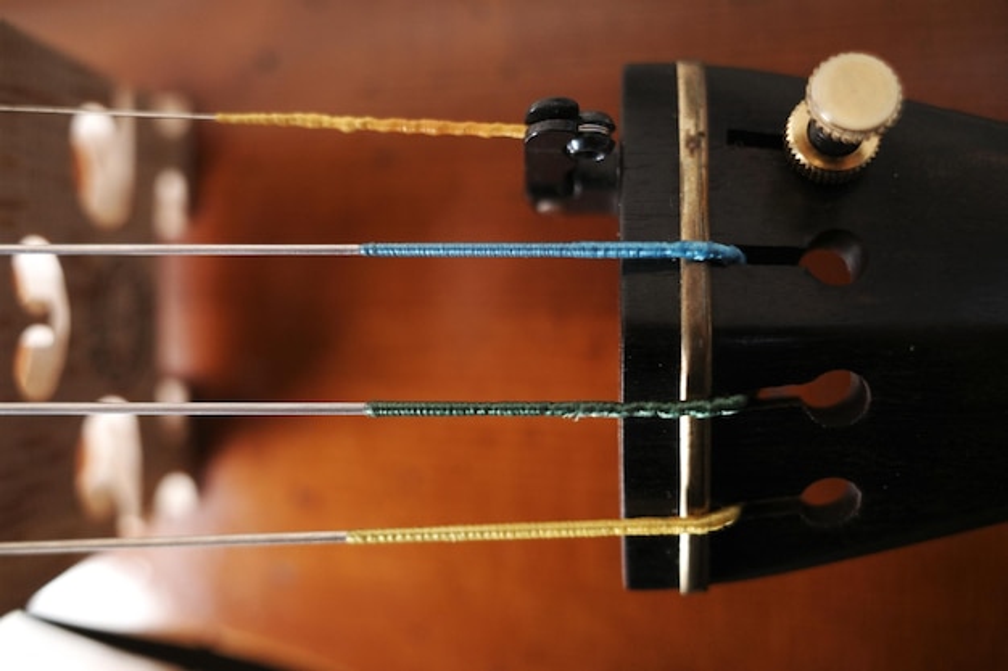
the brass fret-like strip at <691, 317> physical width:
2 millimeters
the fine tuner screw at <842, 116> physical width:
6 millimeters
the yellow silk string winding at <554, 528> measured length:
32 millimeters
point-to-point distance the brass fret-like strip at <691, 317>–the fine tuner screw at <842, 116>:
19 millimeters
